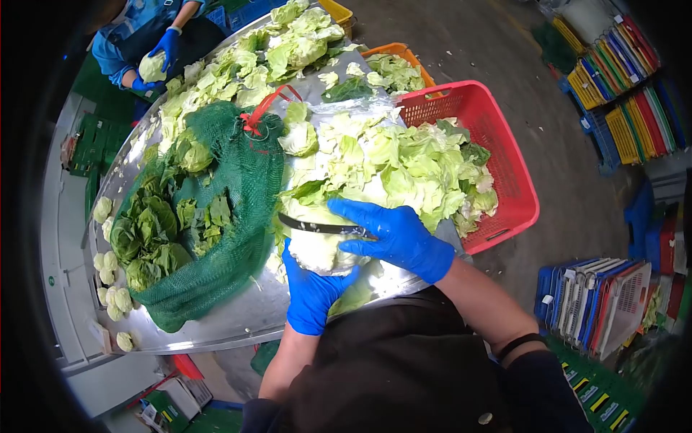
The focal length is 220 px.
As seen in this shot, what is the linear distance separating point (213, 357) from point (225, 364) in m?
0.121

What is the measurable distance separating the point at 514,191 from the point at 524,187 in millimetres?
67

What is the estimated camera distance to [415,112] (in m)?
0.856

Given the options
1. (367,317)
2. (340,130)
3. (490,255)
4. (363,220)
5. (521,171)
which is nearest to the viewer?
(363,220)

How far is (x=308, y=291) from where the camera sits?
13.04 inches

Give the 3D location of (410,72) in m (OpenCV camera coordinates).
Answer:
(0.269, -0.857, 1.079)

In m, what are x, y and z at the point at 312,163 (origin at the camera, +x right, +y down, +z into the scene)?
(-0.127, -0.134, 0.525)

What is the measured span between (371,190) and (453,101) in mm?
680

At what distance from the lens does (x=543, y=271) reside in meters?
1.322

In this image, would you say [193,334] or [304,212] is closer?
[304,212]

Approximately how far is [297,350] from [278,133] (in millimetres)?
480

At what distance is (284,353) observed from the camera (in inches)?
11.70

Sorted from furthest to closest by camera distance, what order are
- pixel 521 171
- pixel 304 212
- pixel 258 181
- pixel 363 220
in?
1. pixel 521 171
2. pixel 258 181
3. pixel 304 212
4. pixel 363 220

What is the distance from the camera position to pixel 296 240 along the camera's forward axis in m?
0.326

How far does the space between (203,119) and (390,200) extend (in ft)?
1.658

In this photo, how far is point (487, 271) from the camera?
4.422 feet

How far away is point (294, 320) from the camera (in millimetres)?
308

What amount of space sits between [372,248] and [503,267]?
149.7cm

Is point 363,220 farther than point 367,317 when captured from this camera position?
No

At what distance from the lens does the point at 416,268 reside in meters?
0.284

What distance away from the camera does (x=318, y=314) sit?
1.047ft

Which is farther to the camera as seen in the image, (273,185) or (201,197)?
(201,197)

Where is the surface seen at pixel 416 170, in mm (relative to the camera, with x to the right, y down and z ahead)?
(111, -103, 458)
